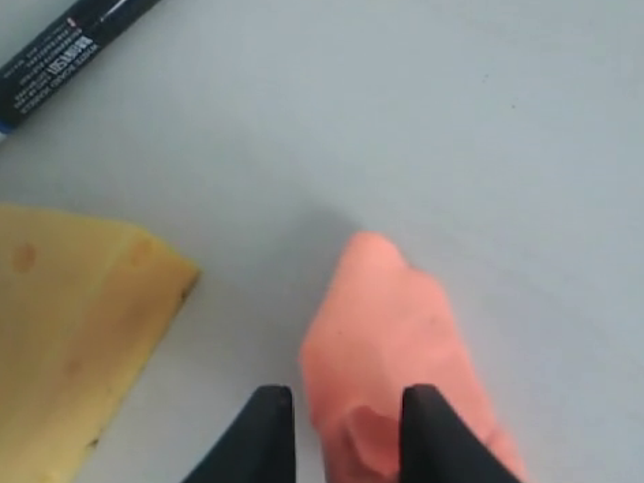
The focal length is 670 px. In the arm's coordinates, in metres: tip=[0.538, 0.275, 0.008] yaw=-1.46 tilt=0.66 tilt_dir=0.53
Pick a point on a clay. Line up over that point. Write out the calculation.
Clay: at (388, 330)
Where the gripper would land: (367, 433)
Gap right in the image ≈ 0.001 m
Gap up in the image ≈ 0.022 m
Image right, in the arm's axes = (cos(yaw), sin(yaw)) = (cos(-1.46), sin(-1.46)) = (0.111, -0.994)
Image up, in the arm's axes = (-sin(yaw), cos(yaw)) = (0.994, 0.111)
Move = gap right × image right + gap up × image up = 0.001 × (0.111, -0.994) + 0.022 × (0.994, 0.111) = (0.022, 0.001) m
Goal = tip + move = (0.538, 0.275) + (0.022, 0.001) = (0.560, 0.276) m
Distance to move = √(0.022² + 0.001²) = 0.022 m
Already lined up (within 0.02 m)? 0.022 ≥ 0.02, so no
